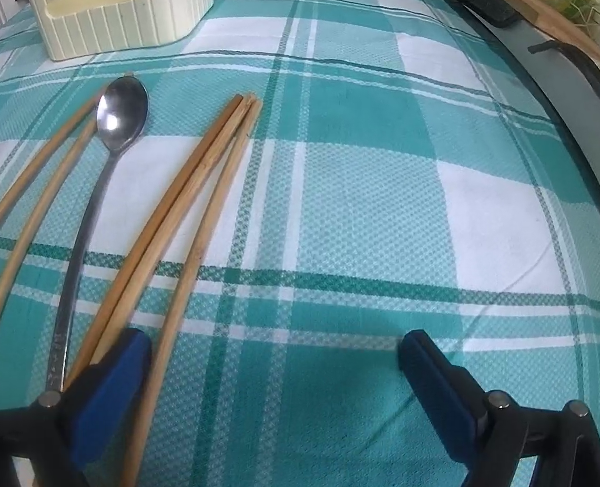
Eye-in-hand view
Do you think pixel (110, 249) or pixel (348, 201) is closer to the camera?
pixel (110, 249)
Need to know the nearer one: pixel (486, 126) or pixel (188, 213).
pixel (188, 213)
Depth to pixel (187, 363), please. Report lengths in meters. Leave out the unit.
0.106
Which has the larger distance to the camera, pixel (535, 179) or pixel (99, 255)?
pixel (535, 179)
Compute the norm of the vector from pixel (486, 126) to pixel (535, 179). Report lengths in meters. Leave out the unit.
0.052
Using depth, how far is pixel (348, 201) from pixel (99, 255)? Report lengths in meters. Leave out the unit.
0.115
